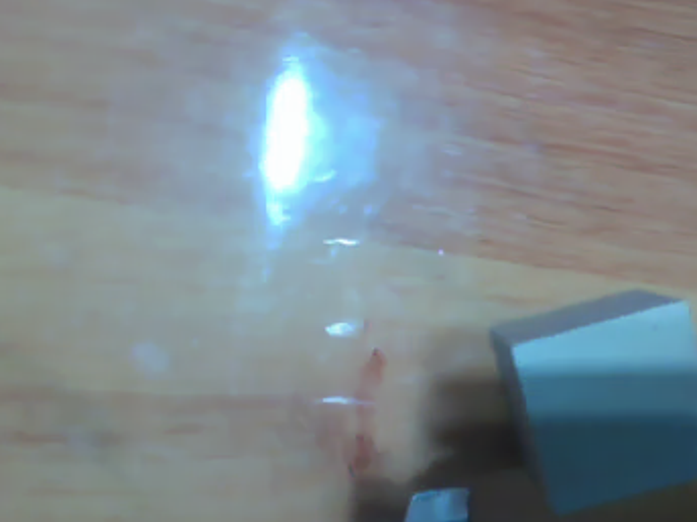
### Find how much deeper the point at (35, 240) is than the point at (673, 415) in this image.
0.066m.

